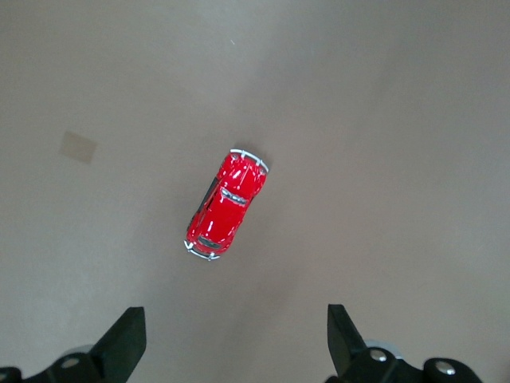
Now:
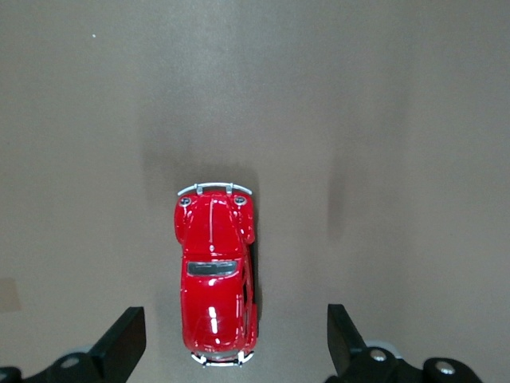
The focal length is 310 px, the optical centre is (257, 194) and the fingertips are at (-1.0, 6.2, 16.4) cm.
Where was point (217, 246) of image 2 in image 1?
[241, 189]
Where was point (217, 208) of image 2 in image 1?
[249, 171]
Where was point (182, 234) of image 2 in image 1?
[224, 173]
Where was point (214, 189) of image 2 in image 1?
[250, 159]
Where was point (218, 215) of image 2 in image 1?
[248, 175]
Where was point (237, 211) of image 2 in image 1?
[257, 177]
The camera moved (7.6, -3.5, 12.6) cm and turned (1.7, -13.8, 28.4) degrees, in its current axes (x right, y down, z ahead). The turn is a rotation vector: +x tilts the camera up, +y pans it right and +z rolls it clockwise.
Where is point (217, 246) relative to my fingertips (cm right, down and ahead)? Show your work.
In image 1: (241, 189)
Lens distortion: small
Corrected for the turn = (241, 189) rotated by (-1.7, 13.8, -28.4) degrees = (315, 188)
Disparity in x = 315 − 217 = 98 px
Pixels from centre = 315 − 257 = 58 px
Depth = (focal length × move right − pixels from centre × move ahead) / disparity = (310 × 7.6 − 58 × 12.6) / 98 = (2356 − 730.8) / 98 = 1625.2 / 98 = 16.6 cm
Right of the camera = (x − centre x) × depth / focal length = (217 − 257) × 16.6 / 310 = -2.1 cm
Down from the camera = (y − centre y) × depth / focal length = (246 − 194) × 16.6 / 310 = 2.8 cm
From the fingertips = (right, down, depth) − fingertips = (-2.1, 2.8, 16.6) − (-1.0, 6.2, 16.4) = (-1.1, -3.4, 0.2) cm
Between the fingers? no
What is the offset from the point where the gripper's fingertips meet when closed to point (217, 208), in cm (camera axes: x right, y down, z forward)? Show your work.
In image 1: (249, 171)
Lens distortion: small
Corrected for the turn = (249, 171) rotated by (-1.7, 13.8, -28.4) degrees = (314, 168)
Disparity in x = 314 − 217 = 97 px
Pixels from centre = 314 − 257 = 57 px
Depth = (focal length × move right − pixels from centre × move ahead) / disparity = (310 × 7.6 − 57 × 12.6) / 97 = (2356 − 718.2) / 97 = 1637.8 / 97 = 16.9 cm
Right of the camera = (x − centre x) × depth / focal length = (217 − 257) × 16.9 / 310 = -2.2 cm
Down from the camera = (y − centre y) × depth / focal length = (208 − 194) × 16.9 / 310 = 0.8 cm
From the fingertips = (right, down, depth) − fingertips = (-2.2, 0.8, 16.9) − (-1.0, 6.2, 16.4) = (-1.2, -5.4, 0.5) cm
Between the fingers? no
